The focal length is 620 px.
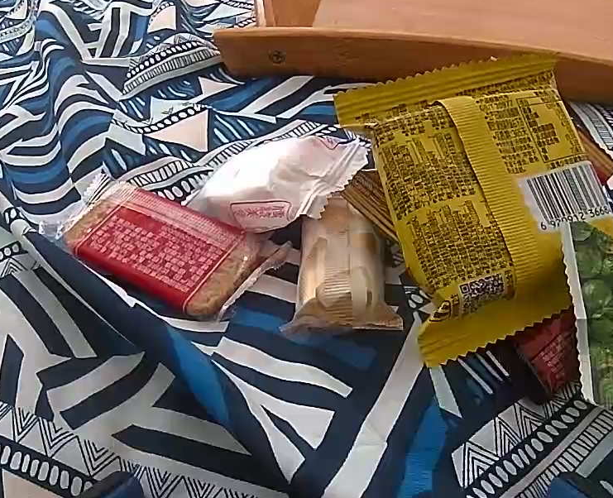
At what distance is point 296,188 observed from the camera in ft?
0.65

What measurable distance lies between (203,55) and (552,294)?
0.23m

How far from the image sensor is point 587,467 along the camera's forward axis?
5.64 inches

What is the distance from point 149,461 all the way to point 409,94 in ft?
0.42

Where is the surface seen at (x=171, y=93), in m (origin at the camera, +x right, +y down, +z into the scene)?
(-0.068, -0.079, 0.301)

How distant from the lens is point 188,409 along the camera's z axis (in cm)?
16.0

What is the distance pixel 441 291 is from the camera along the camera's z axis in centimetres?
16.2

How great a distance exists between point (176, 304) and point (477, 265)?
90 mm

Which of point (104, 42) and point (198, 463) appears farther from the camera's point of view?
point (104, 42)

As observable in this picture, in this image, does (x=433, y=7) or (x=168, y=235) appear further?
(x=433, y=7)

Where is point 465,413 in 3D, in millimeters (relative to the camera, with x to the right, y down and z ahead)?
(42, 43, 156)

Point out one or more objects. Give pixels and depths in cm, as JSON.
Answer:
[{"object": "yellow packet", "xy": [468, 198], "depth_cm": 16.9}, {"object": "red biscuit packet", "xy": [161, 246], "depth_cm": 20.1}, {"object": "wooden tray", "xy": [518, 4], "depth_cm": 38.8}, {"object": "white packet", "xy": [278, 183], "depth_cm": 19.9}]

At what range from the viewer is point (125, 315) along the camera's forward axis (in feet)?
0.53

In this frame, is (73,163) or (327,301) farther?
(73,163)

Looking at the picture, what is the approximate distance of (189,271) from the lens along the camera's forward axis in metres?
0.19

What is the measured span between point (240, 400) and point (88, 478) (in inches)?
1.88

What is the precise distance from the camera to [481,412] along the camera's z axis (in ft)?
0.51

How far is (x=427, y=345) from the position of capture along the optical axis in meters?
0.17
